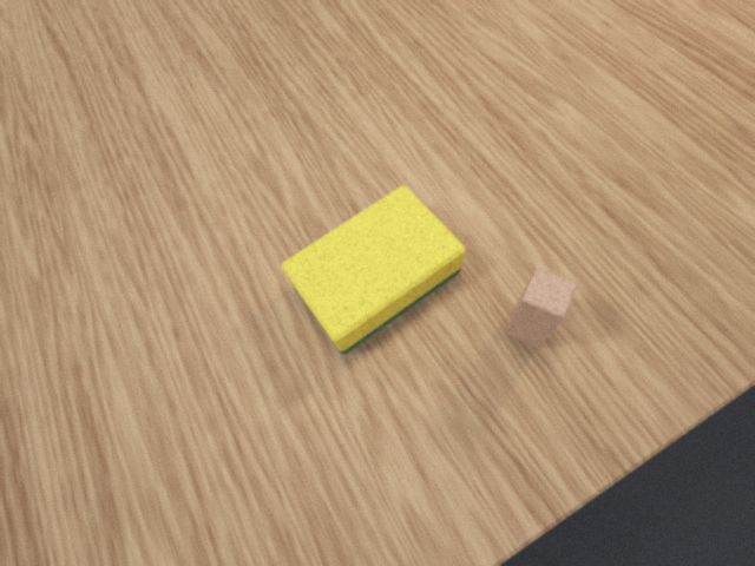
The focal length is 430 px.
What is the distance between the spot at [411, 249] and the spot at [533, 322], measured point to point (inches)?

3.0

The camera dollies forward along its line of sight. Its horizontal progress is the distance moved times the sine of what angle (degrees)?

25

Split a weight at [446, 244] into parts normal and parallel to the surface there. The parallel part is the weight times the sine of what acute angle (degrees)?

0

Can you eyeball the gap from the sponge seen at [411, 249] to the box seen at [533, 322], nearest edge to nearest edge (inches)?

1.5

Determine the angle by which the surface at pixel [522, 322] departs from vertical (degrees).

0

